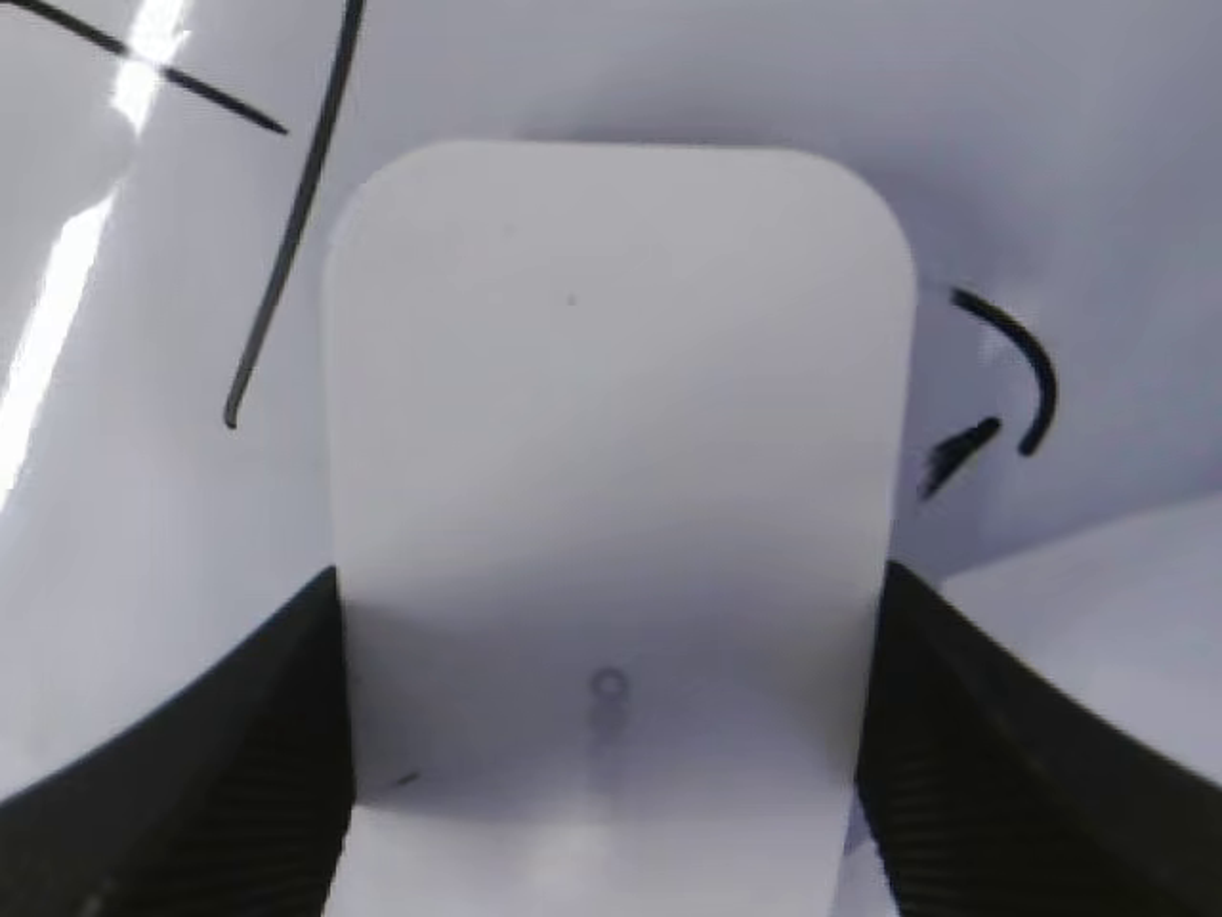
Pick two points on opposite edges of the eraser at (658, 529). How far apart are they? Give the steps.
True size: about 6.1 cm
Opposite edges: (335, 529), (888, 529)
Apparent size = 888 - 335 = 553 px
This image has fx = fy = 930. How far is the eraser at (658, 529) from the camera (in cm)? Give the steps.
Distance from the camera = focal length * true size / apparent size = 930 * 6.1 / 553 = 10.3 cm
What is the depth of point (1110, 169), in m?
0.130
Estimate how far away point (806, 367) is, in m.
0.100
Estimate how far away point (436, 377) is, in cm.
10.0
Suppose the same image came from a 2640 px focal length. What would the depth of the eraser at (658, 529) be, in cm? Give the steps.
Distance from the camera = focal length * true size / apparent size = 2640 * 6.1 / 553 = 29.1 cm
